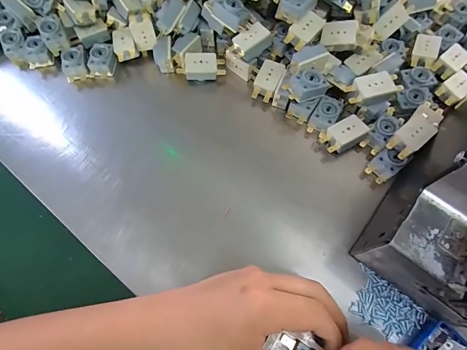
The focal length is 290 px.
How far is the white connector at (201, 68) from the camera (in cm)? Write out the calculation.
Opposite edges: (176, 70), (225, 71)
Actual size ≈ 6.1 cm
Size in pixels = √((225 − 176)² + (71 − 70)²) = 49 px
Distance = focal length × actual size / size in pixels = 290 × 6.1 / 49 = 36.1 cm
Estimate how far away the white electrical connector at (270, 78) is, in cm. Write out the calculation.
Opposite edges: (273, 61), (254, 98)
Actual size ≈ 5.1 cm
Size in pixels = √((273 − 254)² + (98 − 61)²) = 42 px
Distance = focal length × actual size / size in pixels = 290 × 5.1 / 42 = 35.2 cm
